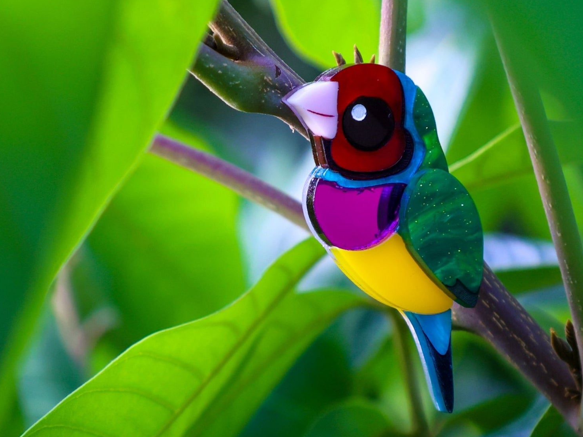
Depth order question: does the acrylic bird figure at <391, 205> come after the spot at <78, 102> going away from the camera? Yes
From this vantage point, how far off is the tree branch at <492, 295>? Around 20.4 cm
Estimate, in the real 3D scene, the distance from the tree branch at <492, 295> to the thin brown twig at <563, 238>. Around 1.7 cm
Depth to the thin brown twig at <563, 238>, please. Around 19.8 cm
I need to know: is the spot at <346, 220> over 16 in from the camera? No
